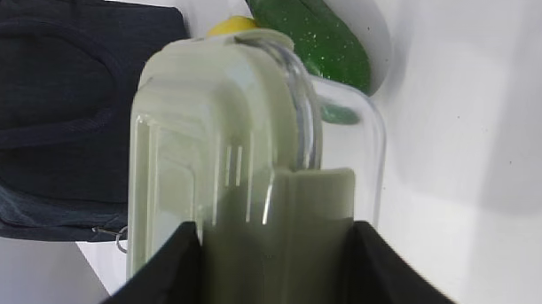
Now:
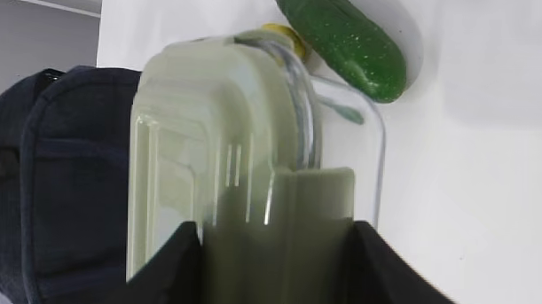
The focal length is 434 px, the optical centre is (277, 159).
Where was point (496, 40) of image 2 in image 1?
[468, 42]
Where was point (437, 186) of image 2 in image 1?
[399, 209]
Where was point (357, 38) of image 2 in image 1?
[314, 36]
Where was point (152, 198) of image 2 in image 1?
moved
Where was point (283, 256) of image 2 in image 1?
moved
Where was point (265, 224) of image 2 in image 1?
moved
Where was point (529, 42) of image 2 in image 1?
[505, 47]
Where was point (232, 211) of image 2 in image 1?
moved
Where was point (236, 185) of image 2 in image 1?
moved
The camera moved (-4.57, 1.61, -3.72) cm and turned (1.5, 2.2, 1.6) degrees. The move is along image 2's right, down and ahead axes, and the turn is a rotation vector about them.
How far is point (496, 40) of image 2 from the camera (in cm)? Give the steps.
Same point in image 1: (468, 42)
Lens distortion: small
Corrected for the turn = (468, 42) rotated by (-1.5, -2.2, -1.6) degrees = (444, 51)
Disparity in x = 444 − 496 = -52 px
Pixels from centre = 444 − 277 = 167 px
Depth = (focal length × move right − pixels from centre × move ahead) / disparity = (434 × (-4.57) − 167 × (-3.72)) / (-52) = (-1983.38 − (-621.24)) / (-52) = -1362.14 / (-52) = 26.2 cm
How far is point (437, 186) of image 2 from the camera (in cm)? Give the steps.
Same point in image 1: (399, 209)
Lens distortion: small
Corrected for the turn = (399, 209) rotated by (-1.5, -2.2, -1.6) degrees = (383, 217)
Disparity in x = 383 − 437 = -54 px
Pixels from centre = 383 − 277 = 106 px
Depth = (focal length × move right − pixels from centre × move ahead) / disparity = (434 × (-4.57) − 106 × (-3.72)) / (-54) = (-1983.38 − (-394.32)) / (-54) = -1589.06 / (-54) = 29.4 cm
